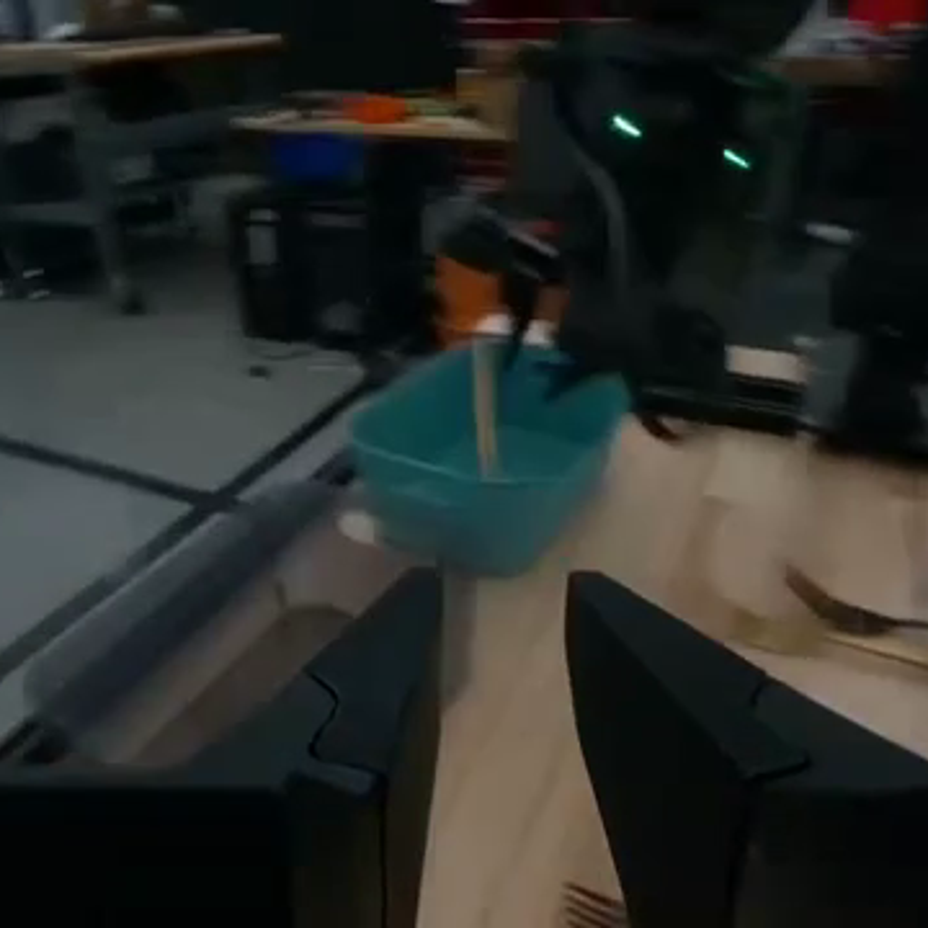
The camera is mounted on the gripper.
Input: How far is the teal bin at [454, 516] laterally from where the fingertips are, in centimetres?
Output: left by 0.3 centimetres
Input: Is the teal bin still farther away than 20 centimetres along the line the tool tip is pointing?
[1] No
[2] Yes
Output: 2
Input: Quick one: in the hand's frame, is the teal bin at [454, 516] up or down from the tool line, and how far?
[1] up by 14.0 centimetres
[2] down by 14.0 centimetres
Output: 2
